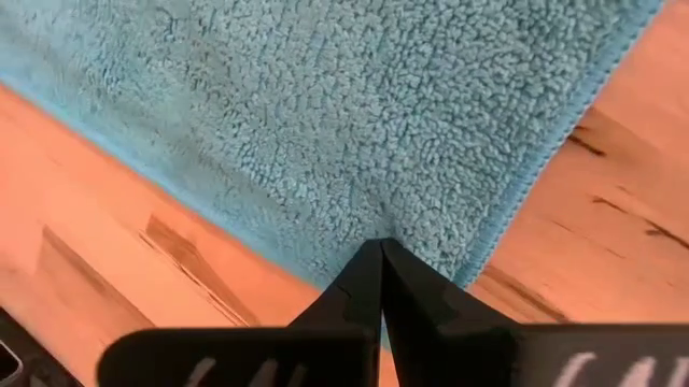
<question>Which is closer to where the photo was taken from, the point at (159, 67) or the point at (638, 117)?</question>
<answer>the point at (638, 117)</answer>
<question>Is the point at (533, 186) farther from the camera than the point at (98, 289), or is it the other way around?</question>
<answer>the point at (98, 289)</answer>
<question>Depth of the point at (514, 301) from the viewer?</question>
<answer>10.1 cm</answer>
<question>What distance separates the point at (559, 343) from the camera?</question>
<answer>3.5 cm</answer>
